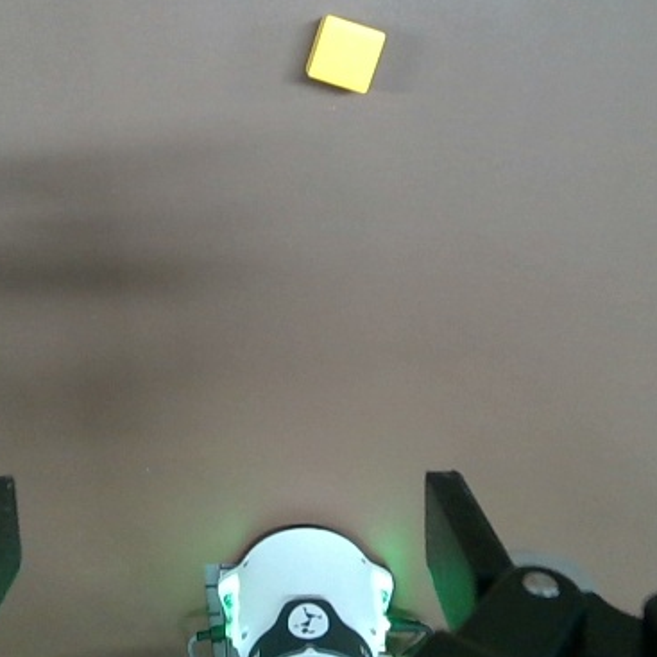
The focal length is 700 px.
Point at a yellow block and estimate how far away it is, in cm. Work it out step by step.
Pixel: (348, 49)
Opposite edges: (313, 43), (376, 64)
Size in the image = √((376 - 313)² + (64 - 43)²) = 66 px
True size ≈ 5.4 cm
Depth = focal length × true size / size in the image = 700 × 5.4 / 66 = 57.3 cm
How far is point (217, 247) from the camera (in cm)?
65.0
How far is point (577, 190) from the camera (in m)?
0.63
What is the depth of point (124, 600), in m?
0.78
